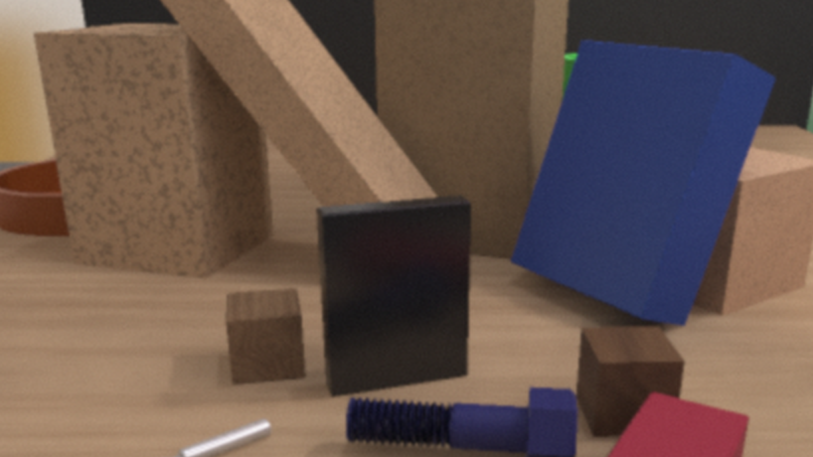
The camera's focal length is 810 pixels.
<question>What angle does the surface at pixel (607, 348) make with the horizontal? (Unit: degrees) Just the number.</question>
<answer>1</answer>
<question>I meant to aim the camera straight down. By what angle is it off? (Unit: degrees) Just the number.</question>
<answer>73</answer>
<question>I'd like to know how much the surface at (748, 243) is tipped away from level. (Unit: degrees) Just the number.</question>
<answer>90</answer>
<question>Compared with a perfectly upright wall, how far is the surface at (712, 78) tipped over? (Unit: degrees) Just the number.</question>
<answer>20</answer>
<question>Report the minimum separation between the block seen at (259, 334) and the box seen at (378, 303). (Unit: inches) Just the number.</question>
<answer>0.4</answer>
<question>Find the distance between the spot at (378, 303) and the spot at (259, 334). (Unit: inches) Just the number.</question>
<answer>2.0</answer>
